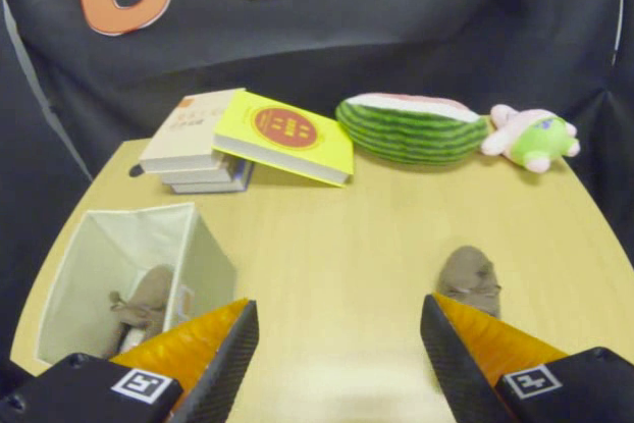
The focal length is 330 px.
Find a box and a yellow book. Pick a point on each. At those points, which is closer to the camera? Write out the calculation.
Box: pixel (133, 241), depth ≈ 39.3 cm
Yellow book: pixel (272, 134), depth ≈ 60.2 cm
Comparison: 39.3 < 60.2
Closer: box
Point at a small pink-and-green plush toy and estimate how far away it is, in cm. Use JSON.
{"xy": [535, 137], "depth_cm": 53.7}
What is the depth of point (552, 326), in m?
0.328
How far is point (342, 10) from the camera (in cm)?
68.0
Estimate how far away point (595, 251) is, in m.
0.421
